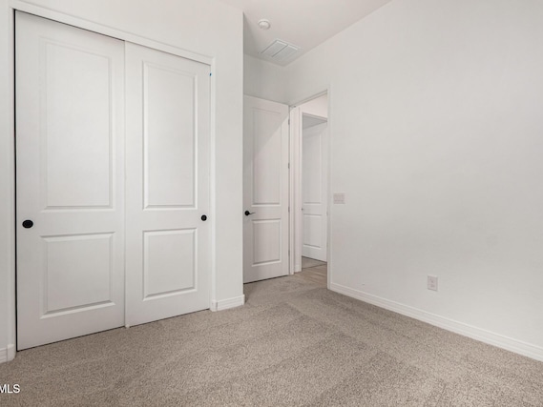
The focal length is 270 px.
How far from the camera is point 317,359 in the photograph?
1774 mm

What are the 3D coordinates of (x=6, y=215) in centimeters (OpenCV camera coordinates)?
(-171, 8, 166)

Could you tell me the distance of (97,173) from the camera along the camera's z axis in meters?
2.03

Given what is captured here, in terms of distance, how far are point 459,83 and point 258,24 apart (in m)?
2.00

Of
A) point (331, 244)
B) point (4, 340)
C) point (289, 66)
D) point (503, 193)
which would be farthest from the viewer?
point (289, 66)

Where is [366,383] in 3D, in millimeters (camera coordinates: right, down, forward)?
(532, 1014, 1562)

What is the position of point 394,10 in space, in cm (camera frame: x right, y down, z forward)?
(115, -181, 262)

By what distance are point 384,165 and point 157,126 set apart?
2.14 m

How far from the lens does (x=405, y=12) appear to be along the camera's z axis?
8.37 feet

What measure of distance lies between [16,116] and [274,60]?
2943 millimetres

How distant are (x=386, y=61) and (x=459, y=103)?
0.84 meters

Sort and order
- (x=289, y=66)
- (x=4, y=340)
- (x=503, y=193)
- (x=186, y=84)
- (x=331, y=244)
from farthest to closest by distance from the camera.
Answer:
(x=289, y=66), (x=331, y=244), (x=186, y=84), (x=503, y=193), (x=4, y=340)

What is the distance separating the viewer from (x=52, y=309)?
1.87 m

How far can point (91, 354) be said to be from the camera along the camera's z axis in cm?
177

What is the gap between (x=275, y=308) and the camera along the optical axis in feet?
8.59

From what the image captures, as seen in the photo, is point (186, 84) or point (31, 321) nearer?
point (31, 321)

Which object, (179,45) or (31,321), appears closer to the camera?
(31,321)

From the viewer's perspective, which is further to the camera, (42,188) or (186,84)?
(186,84)

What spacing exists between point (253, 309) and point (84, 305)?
55.1 inches

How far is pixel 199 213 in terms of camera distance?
98.6 inches

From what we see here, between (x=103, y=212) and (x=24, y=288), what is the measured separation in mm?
695

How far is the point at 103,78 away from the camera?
2051 millimetres

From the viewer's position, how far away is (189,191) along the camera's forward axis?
244 centimetres
